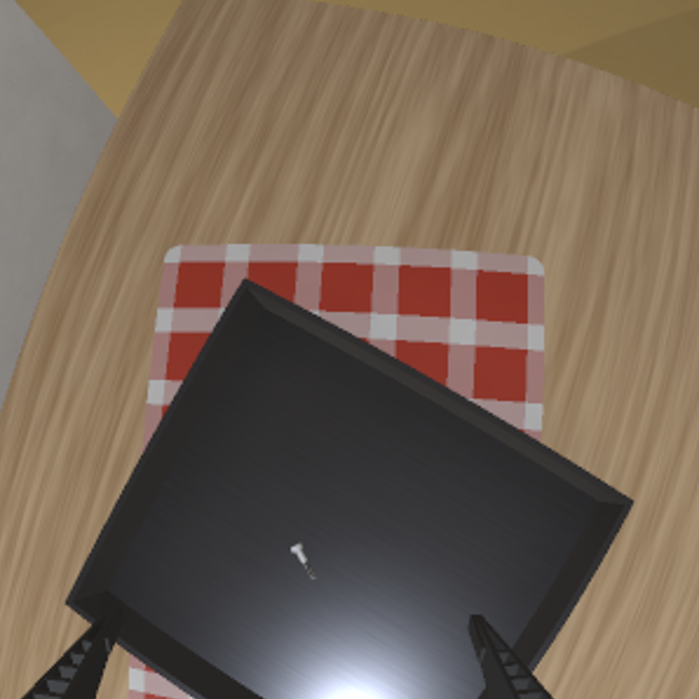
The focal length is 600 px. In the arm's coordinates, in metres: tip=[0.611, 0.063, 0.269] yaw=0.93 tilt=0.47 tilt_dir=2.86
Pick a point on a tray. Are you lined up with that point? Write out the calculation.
Tray: pixel (371, 538)
Spot straight below the gripper: (351, 550)
Error right in the image ≈ 0.012 m
Error up in the image ≈ 0.008 m
Image right, in the arm's axes = (cos(yaw), sin(yaw)) = (cos(0.93), sin(0.93)) = (0.598, 0.802)
Image up, in the arm's axes = (-sin(yaw), cos(yaw)) = (-0.802, 0.598)
Move = error right × image right + error up × image up = 0.012 × (0.598, 0.802) + 0.008 × (-0.802, 0.598) = (0.001, 0.014) m
Target = tip + move = (0.611, 0.063) + (0.001, 0.014) = (0.612, 0.077) m
Length of the move = √(0.001² + 0.014²) = 0.014 m
Lined up (within 0.02 m)? 0.014 < 0.02, so yes
